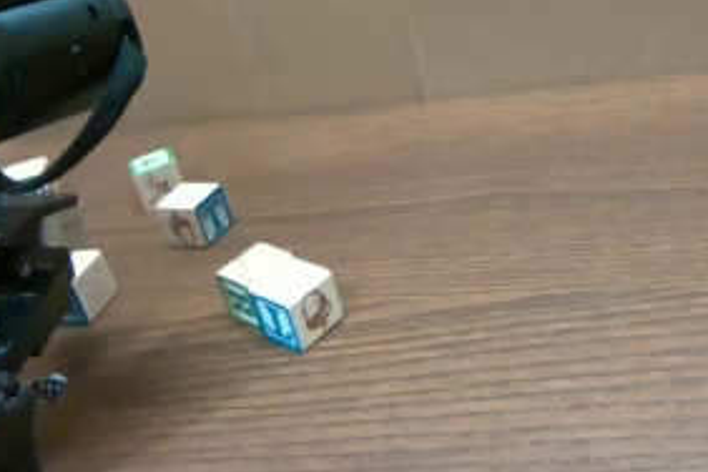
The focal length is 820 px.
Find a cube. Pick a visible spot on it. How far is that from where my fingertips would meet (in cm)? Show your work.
Where the fingertips would meet: pixel (460, 421), depth ≈ 9.5 cm
Cube: pixel (194, 212), depth ≈ 50.3 cm
Forward = object depth - fingertip depth = 50.3 - 9.5 = 40.8 cm
Right of the fingertips ≈ -16.5 cm
Down from the fingertips ≈ 2.1 cm
Straight-line distance = √(forward² + right² + down²) = √(40.8² + (-16.5)² + 2.1²) = 44.1 cm
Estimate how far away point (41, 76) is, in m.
0.29
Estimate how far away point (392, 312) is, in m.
0.42
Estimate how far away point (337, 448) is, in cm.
34.1
